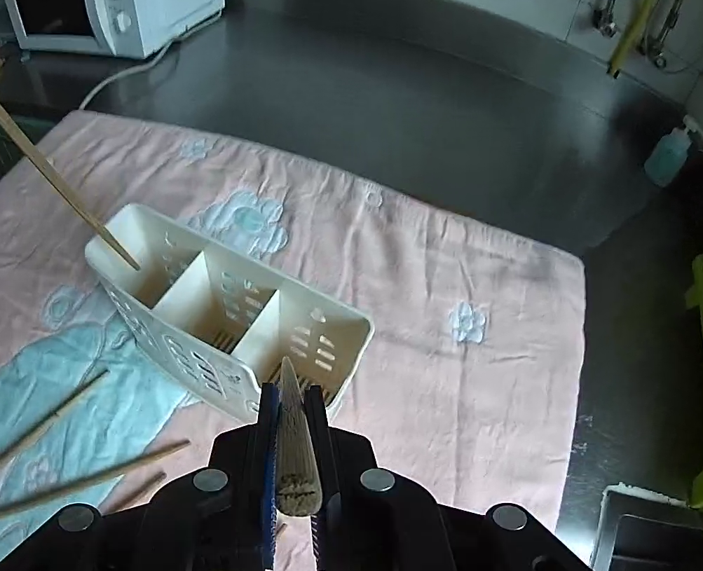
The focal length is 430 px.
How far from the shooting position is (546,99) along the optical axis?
795 mm

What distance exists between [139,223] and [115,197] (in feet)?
0.75

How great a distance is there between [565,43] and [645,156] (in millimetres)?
293

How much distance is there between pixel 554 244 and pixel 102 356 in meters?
0.56

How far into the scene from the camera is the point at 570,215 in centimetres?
58.5

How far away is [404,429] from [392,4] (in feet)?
2.77

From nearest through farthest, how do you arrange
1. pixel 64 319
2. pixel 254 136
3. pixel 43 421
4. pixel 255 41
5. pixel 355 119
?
pixel 43 421 < pixel 64 319 < pixel 254 136 < pixel 355 119 < pixel 255 41

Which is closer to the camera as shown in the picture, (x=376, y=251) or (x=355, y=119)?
(x=376, y=251)

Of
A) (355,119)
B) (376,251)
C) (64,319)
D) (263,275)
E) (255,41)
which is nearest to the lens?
(263,275)

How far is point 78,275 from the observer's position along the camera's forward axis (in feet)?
1.30

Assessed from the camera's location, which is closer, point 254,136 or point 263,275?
point 263,275

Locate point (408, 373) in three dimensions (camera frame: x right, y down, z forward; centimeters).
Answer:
(5.4, 8.1, 39.4)

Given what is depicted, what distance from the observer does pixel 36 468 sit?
0.28 metres

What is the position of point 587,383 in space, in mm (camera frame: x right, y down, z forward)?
(275, 109, 434)

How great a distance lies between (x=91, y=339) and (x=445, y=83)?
72.5 centimetres

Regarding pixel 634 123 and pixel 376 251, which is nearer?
pixel 376 251

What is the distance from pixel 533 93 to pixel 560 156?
0.718ft

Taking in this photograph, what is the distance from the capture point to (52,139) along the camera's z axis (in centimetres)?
51.4

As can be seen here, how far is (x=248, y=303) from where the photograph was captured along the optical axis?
1.008 feet

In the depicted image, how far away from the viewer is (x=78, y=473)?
0.29 metres

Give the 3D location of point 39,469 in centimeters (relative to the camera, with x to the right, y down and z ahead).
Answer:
(-27.2, 16.8, 28.6)

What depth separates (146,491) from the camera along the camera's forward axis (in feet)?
0.98

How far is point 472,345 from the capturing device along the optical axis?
0.42 meters
